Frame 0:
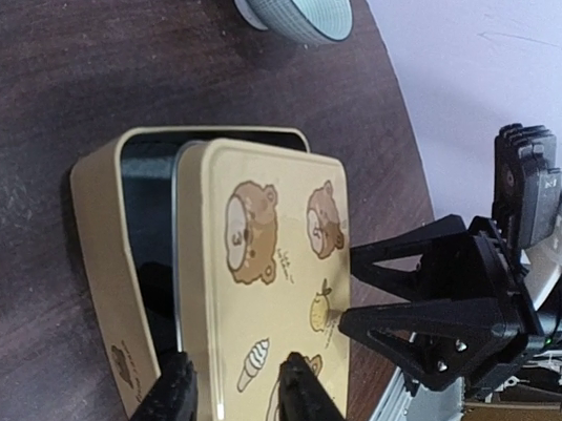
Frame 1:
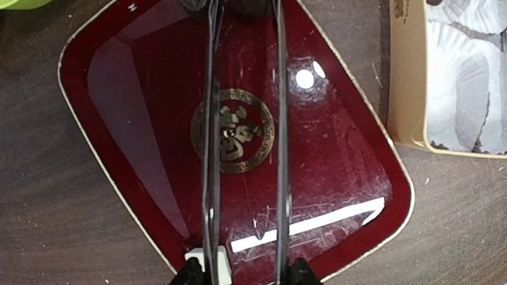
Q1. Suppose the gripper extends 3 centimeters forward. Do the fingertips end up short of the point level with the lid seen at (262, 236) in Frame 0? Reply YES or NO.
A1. YES

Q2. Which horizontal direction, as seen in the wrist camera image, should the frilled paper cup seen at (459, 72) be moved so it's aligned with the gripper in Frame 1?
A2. left

